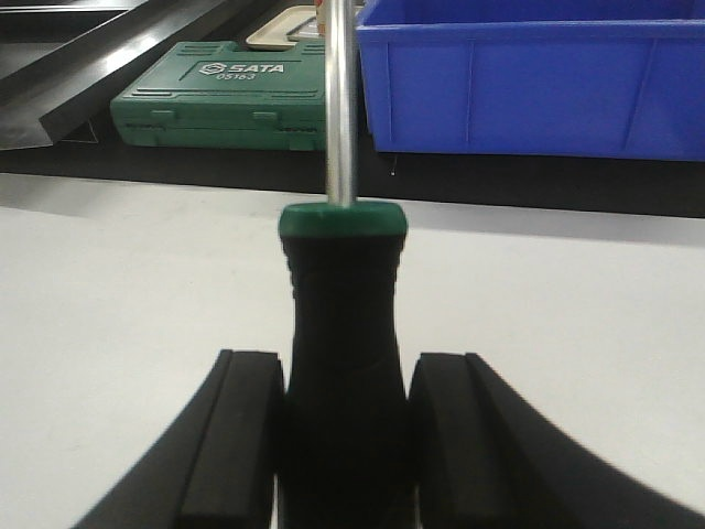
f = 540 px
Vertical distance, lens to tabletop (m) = 0.409
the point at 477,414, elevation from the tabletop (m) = 0.329
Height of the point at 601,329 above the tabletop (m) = 0.000
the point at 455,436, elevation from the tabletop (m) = 0.331
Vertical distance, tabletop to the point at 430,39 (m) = 0.198
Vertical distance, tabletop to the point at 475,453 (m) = 0.332
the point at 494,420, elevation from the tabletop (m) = 0.332
